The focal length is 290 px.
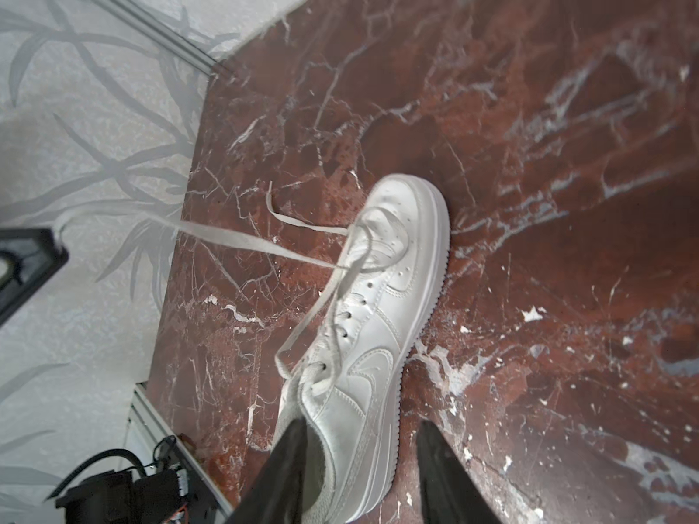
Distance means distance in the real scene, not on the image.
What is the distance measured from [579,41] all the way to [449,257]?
17.7cm

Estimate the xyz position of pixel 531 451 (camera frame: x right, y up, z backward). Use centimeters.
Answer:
(12.5, -12.2, -19.8)

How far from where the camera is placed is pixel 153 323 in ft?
2.350

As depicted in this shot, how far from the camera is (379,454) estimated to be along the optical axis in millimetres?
235

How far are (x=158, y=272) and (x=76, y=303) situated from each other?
152mm

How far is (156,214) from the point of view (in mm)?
699

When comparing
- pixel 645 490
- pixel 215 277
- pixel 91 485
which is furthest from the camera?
pixel 215 277

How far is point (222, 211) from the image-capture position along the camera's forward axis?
0.550 m

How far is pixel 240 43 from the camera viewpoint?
0.618m

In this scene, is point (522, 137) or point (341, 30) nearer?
point (522, 137)

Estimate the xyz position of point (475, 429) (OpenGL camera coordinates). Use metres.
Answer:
(0.097, -0.120, -0.223)

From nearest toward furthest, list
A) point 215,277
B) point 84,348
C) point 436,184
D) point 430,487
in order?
point 430,487, point 436,184, point 215,277, point 84,348

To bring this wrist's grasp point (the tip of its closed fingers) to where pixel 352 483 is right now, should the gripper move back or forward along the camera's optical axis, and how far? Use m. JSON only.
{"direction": "forward", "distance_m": 0.117}

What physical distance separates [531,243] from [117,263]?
2.544ft

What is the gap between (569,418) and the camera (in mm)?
187

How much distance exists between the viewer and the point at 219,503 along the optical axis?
0.419m

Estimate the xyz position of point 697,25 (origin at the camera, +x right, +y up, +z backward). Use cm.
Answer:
(21.4, 13.6, -17.7)

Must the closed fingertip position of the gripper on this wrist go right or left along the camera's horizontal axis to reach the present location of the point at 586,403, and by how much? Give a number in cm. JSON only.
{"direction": "right", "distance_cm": 15.0}

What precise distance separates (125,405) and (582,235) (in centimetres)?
89.6

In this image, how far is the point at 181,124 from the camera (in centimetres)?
72.0

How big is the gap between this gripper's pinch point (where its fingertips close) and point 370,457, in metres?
0.162

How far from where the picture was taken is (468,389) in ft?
0.757

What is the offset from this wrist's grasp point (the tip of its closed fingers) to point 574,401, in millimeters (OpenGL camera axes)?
(145, -34, -93)

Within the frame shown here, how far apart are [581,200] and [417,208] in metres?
0.112

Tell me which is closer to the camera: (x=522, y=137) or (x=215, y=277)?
(x=522, y=137)

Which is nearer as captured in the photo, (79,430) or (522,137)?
(522,137)

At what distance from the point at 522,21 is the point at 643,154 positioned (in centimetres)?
14.7
